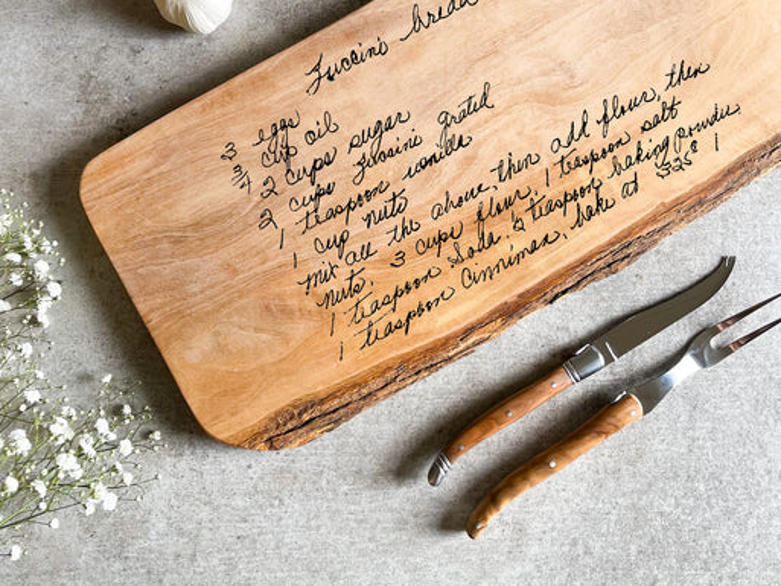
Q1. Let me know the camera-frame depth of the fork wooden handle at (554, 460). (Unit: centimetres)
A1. 74.2

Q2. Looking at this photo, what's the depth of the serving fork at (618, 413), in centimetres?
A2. 74.4

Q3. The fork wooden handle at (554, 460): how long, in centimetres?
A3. 13.3

